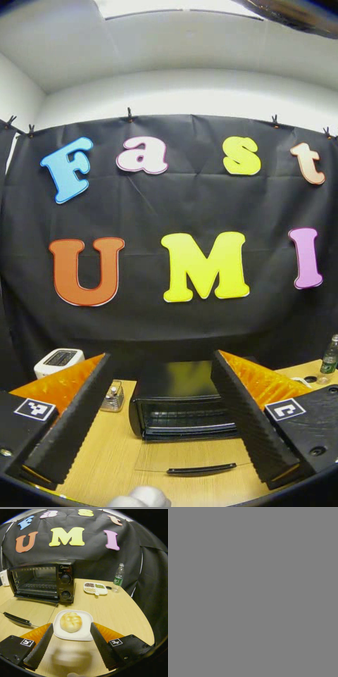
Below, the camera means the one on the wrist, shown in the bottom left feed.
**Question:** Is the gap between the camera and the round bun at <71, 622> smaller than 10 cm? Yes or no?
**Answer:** No.

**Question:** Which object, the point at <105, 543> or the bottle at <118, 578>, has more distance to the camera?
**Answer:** point at <105, 543>

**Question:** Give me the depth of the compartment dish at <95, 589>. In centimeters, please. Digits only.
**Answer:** 48.8

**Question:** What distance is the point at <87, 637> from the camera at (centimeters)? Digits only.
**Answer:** 20.8

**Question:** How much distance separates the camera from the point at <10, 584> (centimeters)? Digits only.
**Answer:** 23.1

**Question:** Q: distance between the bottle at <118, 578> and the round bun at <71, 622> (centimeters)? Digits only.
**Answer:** 41.1

